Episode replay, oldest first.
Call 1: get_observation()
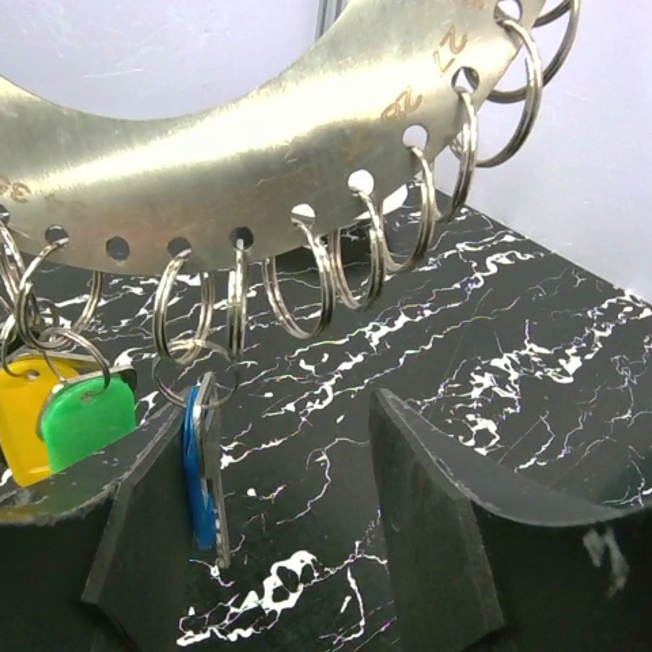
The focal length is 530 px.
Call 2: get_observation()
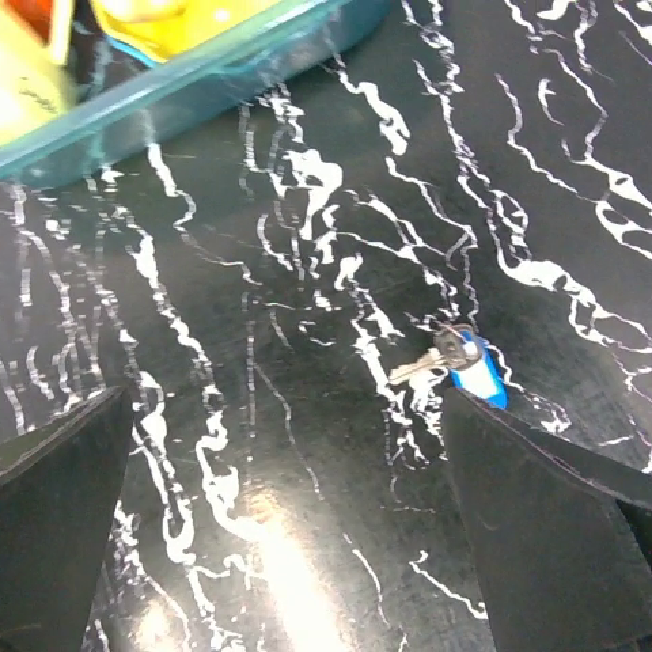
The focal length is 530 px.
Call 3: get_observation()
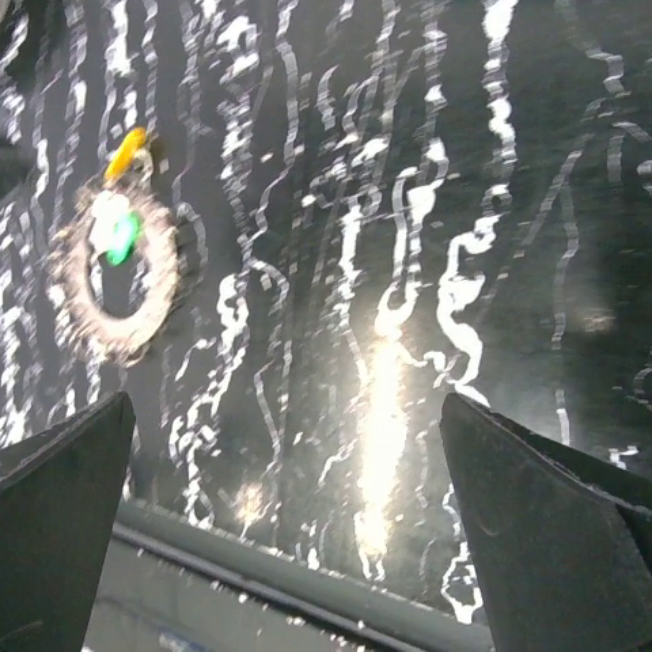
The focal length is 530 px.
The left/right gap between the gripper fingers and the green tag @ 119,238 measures 146mm left.
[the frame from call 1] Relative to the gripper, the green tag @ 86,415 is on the left.
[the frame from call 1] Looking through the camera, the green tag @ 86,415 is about 124mm away.
